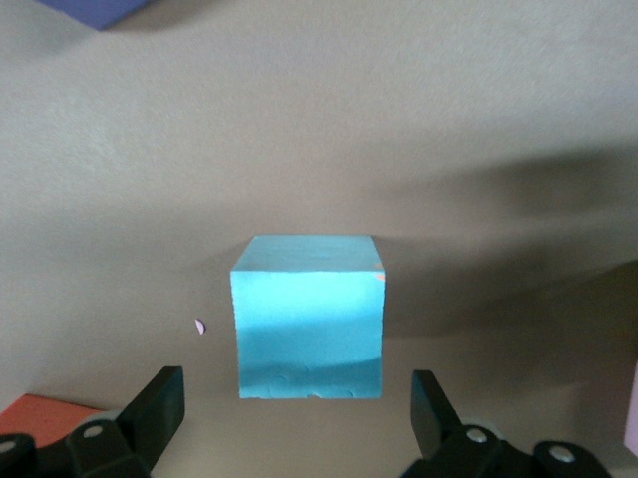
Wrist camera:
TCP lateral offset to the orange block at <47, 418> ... Left by 14.4 centimeters.
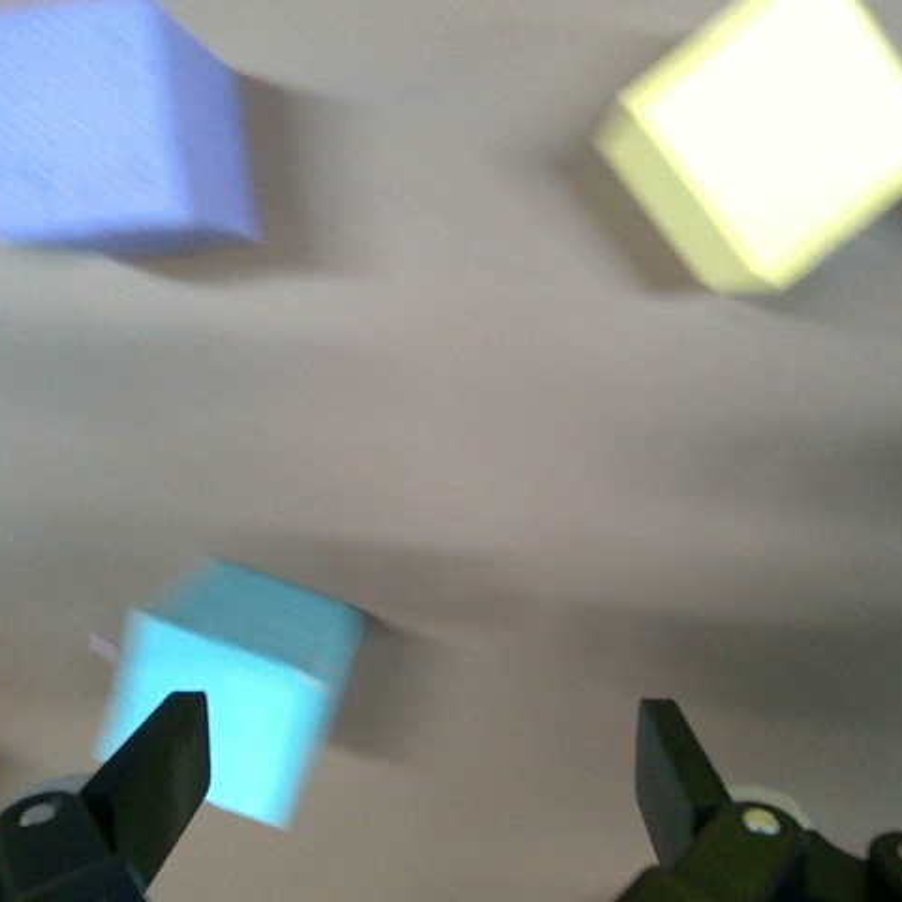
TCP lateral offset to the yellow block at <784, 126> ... Right by 9.5 centimeters.
